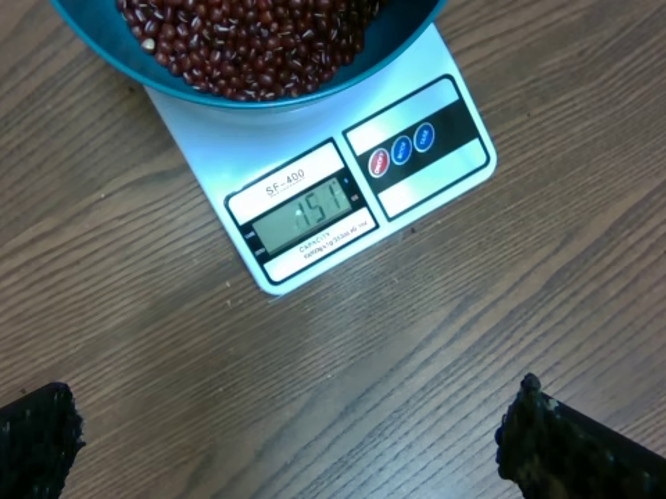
line length the scale near [333, 182] to the spot at [548, 333] (centimeters) ... 16.0
nearest to cam (the spot at [532, 352]|the bowl near [258, 49]) ... bowl near [258, 49]
shallower of the scale near [333, 182] and the spot at [562, 383] ... scale near [333, 182]
the spot at [63, 399] depth estimate (centimeters) ... 8.7
estimated 3D distance, the spot at [115, 218] to the bowl near [258, 49] (centimeters) ... 12.4
d(the spot at [562, 383], the spot at [533, 42]) (centimeters) ... 20.5
lens-to-spot at [115, 218] distance (centimeters) ... 24.7
distance from camera to the spot at [583, 399] (centimeters) ... 28.3
